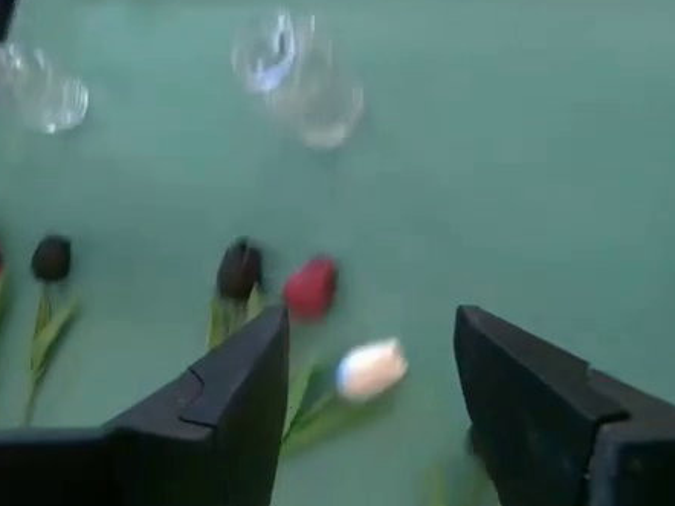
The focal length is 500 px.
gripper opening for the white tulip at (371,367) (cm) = 4.6
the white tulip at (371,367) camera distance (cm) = 31.7
